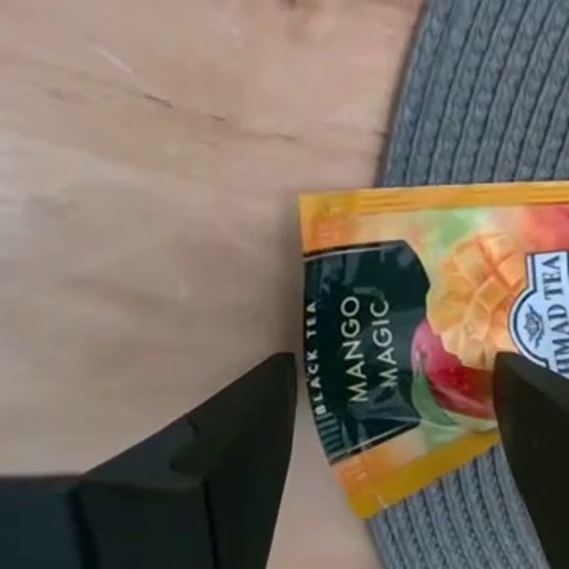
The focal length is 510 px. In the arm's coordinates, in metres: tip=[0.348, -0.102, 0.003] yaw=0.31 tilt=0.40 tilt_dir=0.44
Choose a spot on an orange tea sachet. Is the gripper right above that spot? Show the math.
Orange tea sachet: at (457, 269)
Spot straight below the gripper: (397, 378)
Gap right in the picture ~ 0.012 m
Gap up in the picture ~ 0.024 m
Picture right, in the arm's axes = (cos(yaw), sin(yaw)) = (cos(0.31), sin(0.31)) = (0.952, 0.305)
Picture up, in the arm's axes = (-sin(yaw), cos(yaw)) = (-0.305, 0.952)
Move = gap right * picture right + gap up * picture up = 0.012 * (0.952, 0.305) + 0.024 * (-0.305, 0.952) = (0.004, 0.027) m
Goal = tip + move = (0.348, -0.102) + (0.004, 0.027) = (0.352, -0.075) m
Distance to move = sqrt(0.004**2 + 0.027**2) = 0.027 m
Lined up (within 0.02 m)? 0.027 >= 0.02, so no
